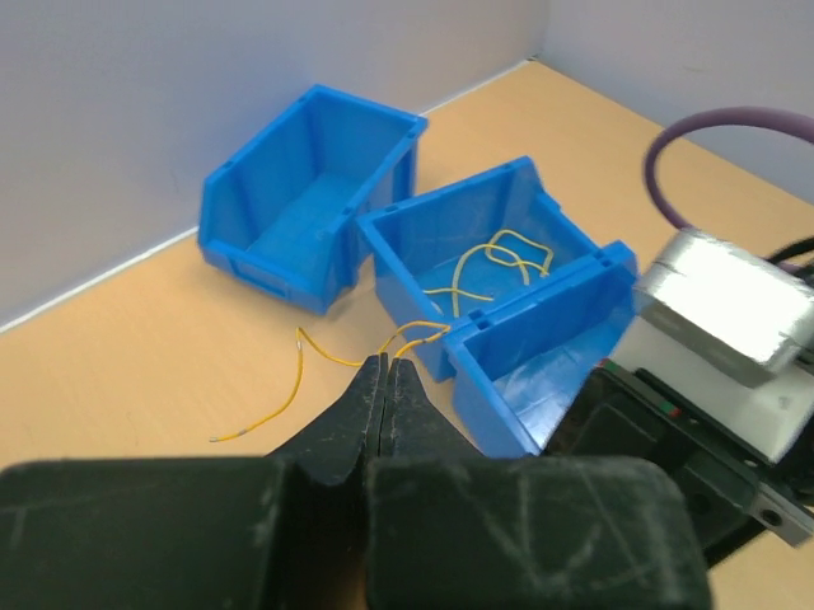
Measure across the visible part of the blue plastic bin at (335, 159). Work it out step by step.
Real size ≈ 24.6 cm
Edges: (248, 282), (363, 101)
Apparent size = √((363 − 248)² + (282 − 101)²) = 214 px
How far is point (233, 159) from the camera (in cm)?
50.4
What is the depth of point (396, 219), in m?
0.48
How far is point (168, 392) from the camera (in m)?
0.47
